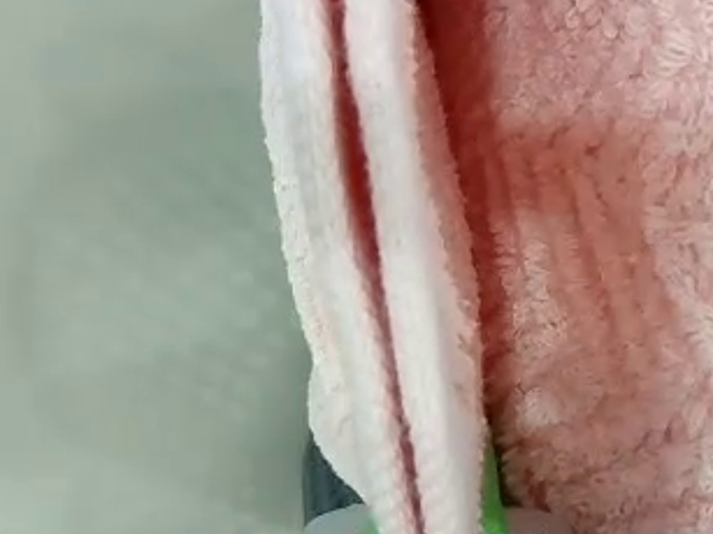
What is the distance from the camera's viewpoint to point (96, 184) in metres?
0.51

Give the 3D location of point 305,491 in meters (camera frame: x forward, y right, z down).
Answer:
(0.587, -0.038, 0.161)

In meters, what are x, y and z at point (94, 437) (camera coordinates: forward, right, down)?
(0.556, -0.183, 0.118)

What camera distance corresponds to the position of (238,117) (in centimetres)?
51.9

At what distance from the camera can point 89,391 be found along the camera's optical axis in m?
0.55

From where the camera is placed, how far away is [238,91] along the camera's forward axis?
51.4 centimetres

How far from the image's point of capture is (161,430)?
56.5 centimetres

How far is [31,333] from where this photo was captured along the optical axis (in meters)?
0.53

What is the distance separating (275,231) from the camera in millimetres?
544

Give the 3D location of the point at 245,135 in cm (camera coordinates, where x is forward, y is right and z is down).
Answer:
(52.3, -7.1, -8.2)

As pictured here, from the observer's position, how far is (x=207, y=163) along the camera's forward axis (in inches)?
20.60

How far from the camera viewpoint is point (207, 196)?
529mm
